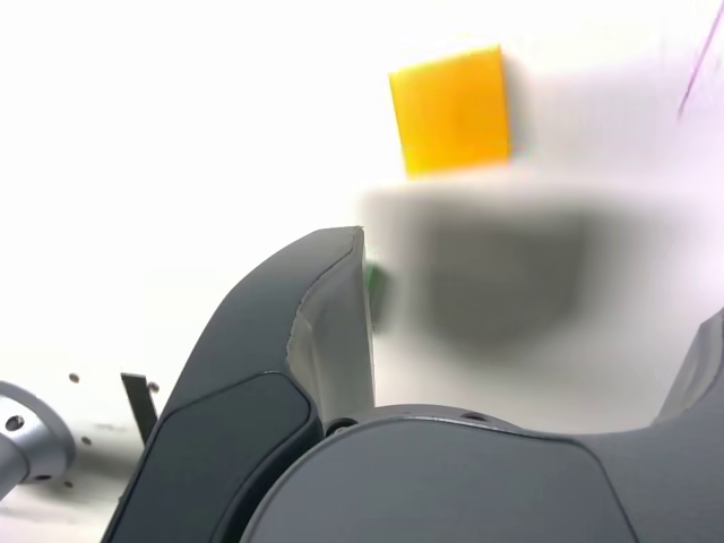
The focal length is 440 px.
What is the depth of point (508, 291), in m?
0.230
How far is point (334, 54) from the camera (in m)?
0.194
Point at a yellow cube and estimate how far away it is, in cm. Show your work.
Position in the image: (448, 101)
Edge pixels: (444, 60), (462, 167)
Size in pixels = √((462 - 444)² + (167 - 60)²) = 109 px
Actual size ≈ 3.8 cm
Distance = focal length · actual size / size in pixels = 440 · 3.8 / 109 = 15.3 cm
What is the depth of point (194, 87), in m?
0.211
